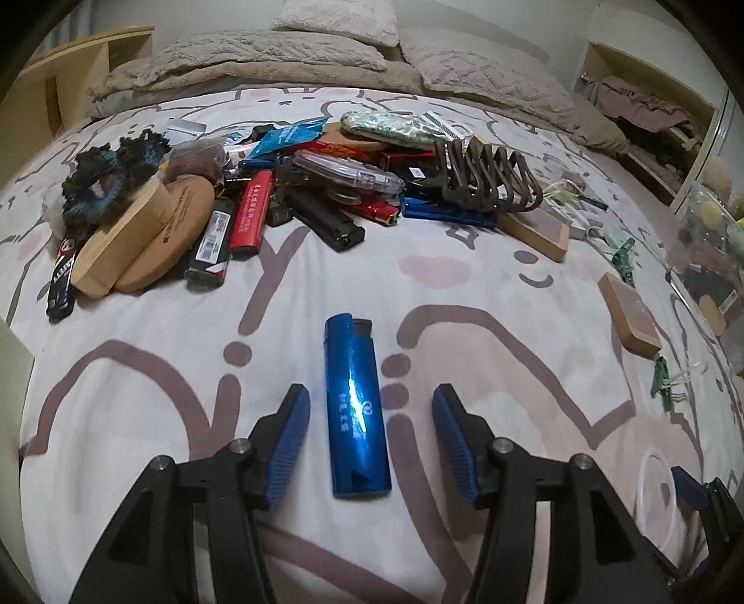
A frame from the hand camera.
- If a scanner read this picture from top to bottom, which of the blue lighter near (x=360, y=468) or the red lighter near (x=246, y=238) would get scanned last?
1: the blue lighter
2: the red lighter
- 1: the blue lighter
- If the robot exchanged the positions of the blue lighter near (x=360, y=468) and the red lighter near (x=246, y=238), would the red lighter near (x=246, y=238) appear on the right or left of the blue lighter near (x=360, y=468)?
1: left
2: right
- 2: right
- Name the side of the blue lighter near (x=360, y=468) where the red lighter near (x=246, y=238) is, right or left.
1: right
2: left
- 2: left
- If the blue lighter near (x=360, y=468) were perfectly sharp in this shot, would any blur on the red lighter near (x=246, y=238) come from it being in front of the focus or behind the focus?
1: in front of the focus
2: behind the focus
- 2: behind the focus
